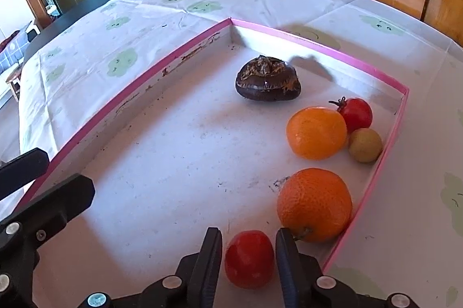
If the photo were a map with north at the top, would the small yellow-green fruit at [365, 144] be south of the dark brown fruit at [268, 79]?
yes

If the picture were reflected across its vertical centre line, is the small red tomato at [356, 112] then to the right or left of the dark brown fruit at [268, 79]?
left

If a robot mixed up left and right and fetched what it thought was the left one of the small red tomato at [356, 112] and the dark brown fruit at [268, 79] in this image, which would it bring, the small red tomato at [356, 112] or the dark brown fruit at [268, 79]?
the small red tomato

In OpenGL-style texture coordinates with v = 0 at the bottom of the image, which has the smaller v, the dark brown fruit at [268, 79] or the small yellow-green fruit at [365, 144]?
the small yellow-green fruit

